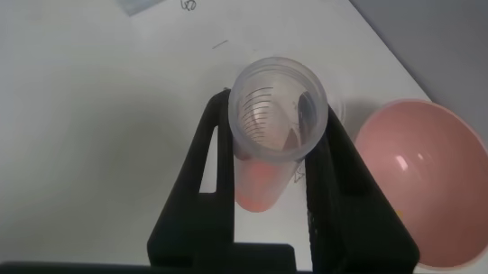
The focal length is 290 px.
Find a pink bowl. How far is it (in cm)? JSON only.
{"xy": [421, 149], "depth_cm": 31.7}
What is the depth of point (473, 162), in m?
0.287
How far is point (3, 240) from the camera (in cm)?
25.0
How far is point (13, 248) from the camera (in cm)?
25.0
